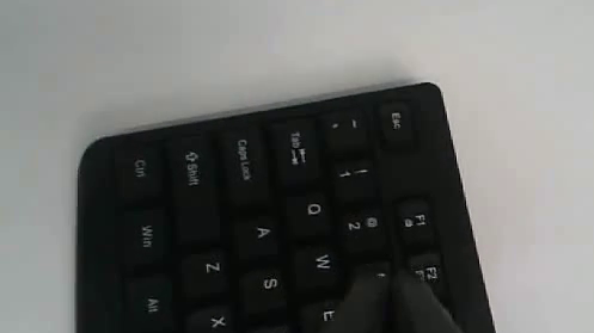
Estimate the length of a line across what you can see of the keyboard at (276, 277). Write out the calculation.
Physical size ≈ 14.0 cm
Edges: (76, 321), (471, 235)
Size in pixels = √((471 − 76)² + (321 − 235)²) = 404 px
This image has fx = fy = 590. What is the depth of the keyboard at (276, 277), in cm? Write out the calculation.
Distance from the camera = focal length × physical size ÷ size in pixels = 590 × 14.0 ÷ 404 = 20.4 cm
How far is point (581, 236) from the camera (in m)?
0.227
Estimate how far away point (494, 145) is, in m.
0.235
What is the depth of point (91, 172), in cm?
21.7
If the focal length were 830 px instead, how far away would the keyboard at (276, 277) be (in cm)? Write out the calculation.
Distance from the camera = focal length × physical size ÷ size in pixels = 830 × 14.0 ÷ 404 = 28.8 cm
